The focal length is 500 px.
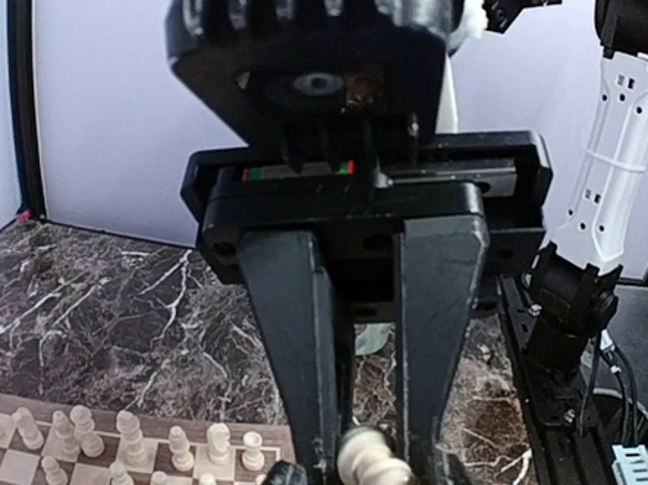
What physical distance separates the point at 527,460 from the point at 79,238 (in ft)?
2.036

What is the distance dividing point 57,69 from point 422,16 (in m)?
0.767

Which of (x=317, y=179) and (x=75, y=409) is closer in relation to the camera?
(x=317, y=179)

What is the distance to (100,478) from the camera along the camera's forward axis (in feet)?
1.053

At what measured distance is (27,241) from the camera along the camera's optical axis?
636 millimetres

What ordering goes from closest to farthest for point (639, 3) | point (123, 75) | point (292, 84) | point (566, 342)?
1. point (292, 84)
2. point (639, 3)
3. point (566, 342)
4. point (123, 75)

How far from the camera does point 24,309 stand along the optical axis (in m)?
0.511

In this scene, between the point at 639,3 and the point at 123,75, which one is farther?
the point at 123,75

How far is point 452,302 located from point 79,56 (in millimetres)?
721

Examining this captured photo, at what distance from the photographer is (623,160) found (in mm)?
366

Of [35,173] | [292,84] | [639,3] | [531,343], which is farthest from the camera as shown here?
[35,173]

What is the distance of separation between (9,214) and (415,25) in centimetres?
82.8

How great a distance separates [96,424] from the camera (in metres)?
0.362

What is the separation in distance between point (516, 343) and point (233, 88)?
0.534 m

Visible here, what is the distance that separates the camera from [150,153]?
69.4cm

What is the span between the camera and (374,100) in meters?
0.084

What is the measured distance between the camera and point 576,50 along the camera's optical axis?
55.8 centimetres

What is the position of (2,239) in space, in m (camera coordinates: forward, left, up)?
(0.627, 0.465, -0.002)

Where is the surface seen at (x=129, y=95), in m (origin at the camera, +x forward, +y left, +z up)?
(0.661, 0.279, 0.204)

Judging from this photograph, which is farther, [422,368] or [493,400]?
[493,400]

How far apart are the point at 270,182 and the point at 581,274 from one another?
1.272ft

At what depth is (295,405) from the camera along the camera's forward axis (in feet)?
0.363

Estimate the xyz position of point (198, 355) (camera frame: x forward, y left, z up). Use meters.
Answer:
(0.493, 0.127, -0.115)
